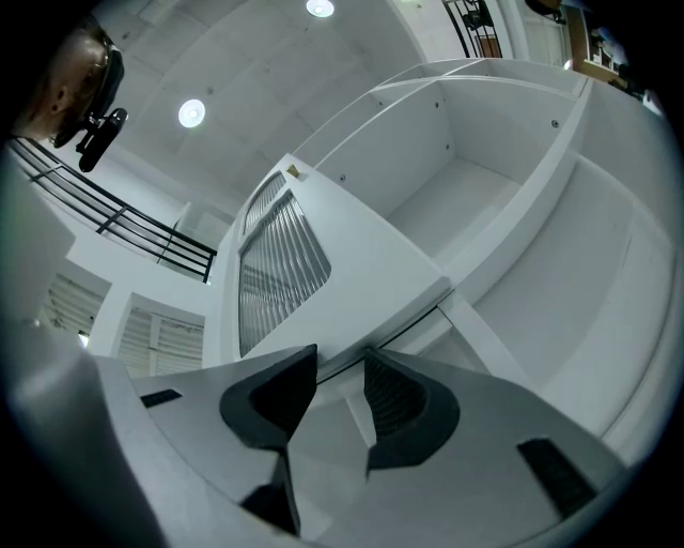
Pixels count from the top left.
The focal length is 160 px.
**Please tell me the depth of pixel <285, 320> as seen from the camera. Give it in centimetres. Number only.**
13.3

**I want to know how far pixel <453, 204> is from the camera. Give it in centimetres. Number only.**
33.9

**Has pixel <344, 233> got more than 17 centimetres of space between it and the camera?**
no

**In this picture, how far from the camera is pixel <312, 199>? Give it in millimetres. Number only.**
176

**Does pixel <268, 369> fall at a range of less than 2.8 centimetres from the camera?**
no

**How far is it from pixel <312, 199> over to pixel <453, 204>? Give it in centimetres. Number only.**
36.2

